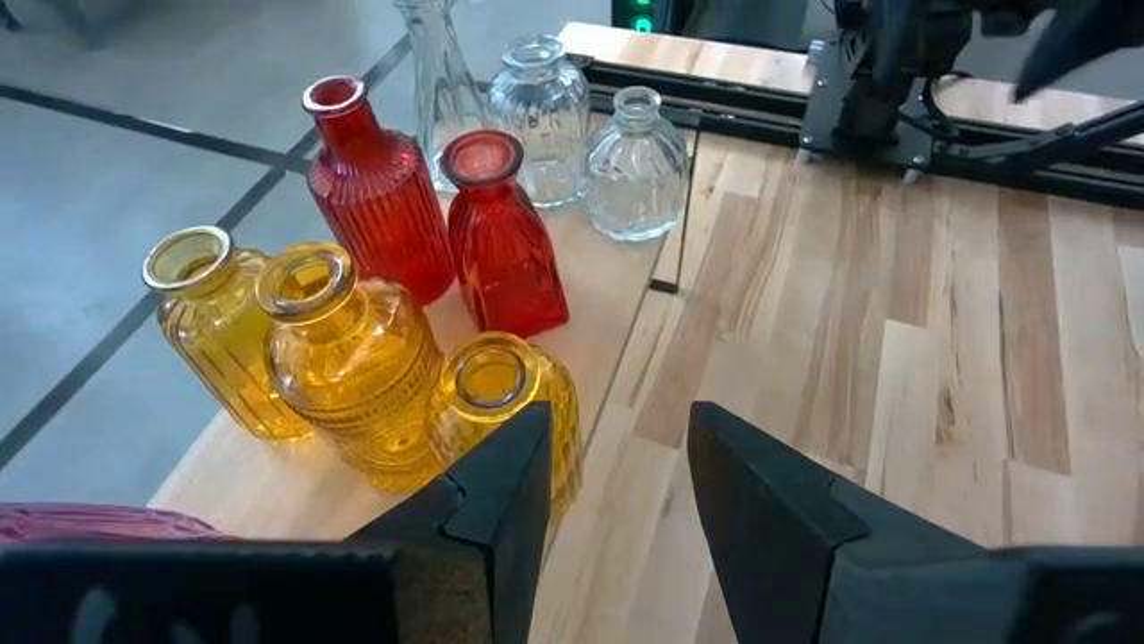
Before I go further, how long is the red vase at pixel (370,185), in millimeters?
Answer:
It measures roughly 128 mm.
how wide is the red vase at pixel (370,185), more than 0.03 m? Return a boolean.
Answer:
True
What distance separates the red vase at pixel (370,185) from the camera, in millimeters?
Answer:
Around 277 mm.
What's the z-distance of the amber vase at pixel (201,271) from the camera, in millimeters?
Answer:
About 231 mm.
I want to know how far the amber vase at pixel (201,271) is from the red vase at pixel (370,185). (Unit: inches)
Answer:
Around 3.3 in.
